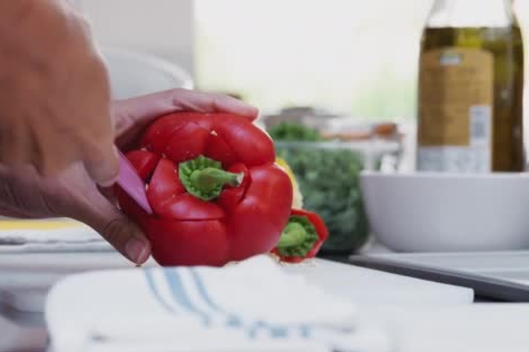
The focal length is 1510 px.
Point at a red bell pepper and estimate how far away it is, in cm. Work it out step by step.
Position in the image: (209, 188)
Edges: (140, 139), (276, 240)
Size in pixels = sqrt((276 - 140)^2 + (240 - 139)^2) = 169 px
Physical size ≈ 9.7 cm
Distance = focal length * physical size / size in pixels = 1510 * 9.7 / 169 = 86.7 cm
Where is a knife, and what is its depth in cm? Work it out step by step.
Position in the image: (133, 184)
Edges: (118, 149), (148, 213)
Size in pixels = sqrt((148 - 118)^2 + (213 - 149)^2) = 71 px
Physical size ≈ 4.0 cm
Distance = focal length * physical size / size in pixels = 1510 * 4.0 / 71 = 85.1 cm
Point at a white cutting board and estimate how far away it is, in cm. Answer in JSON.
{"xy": [52, 266], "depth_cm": 91.8}
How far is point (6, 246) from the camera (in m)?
1.005
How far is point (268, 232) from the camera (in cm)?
86.9
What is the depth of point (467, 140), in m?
1.133
